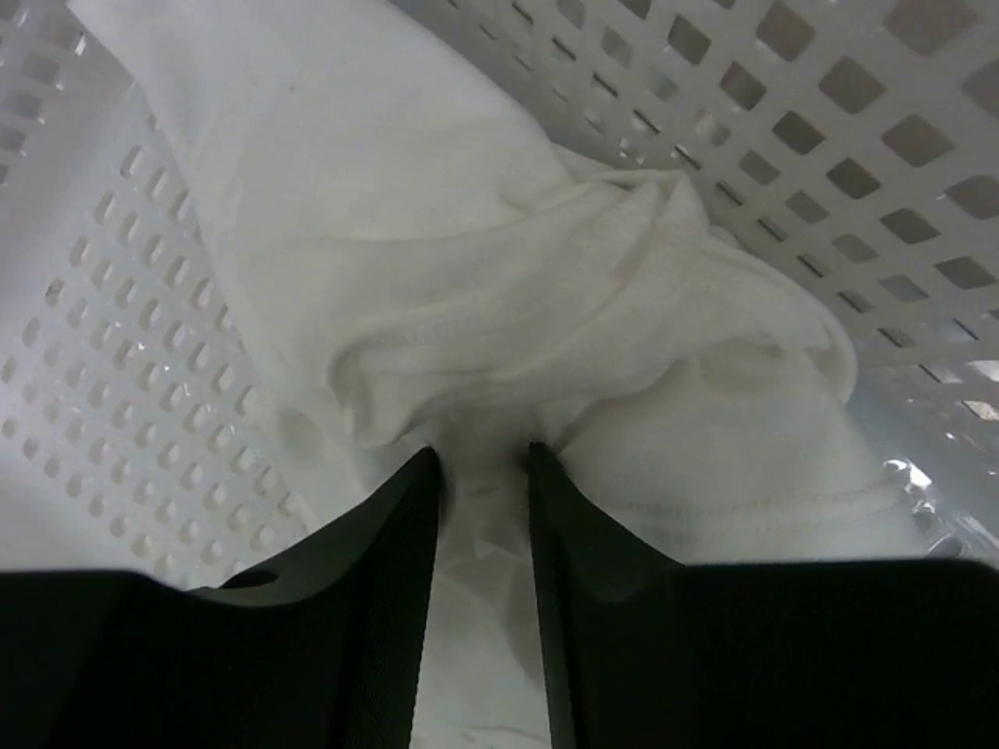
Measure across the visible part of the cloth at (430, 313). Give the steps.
Real size ≈ 10.5 cm
Edge pixels: (267, 393), (692, 186)
Apparent size = √((692 - 267)² + (393 - 186)²) = 473 px
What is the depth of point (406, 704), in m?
0.101
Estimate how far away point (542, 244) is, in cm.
12.0
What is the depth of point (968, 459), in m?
0.133
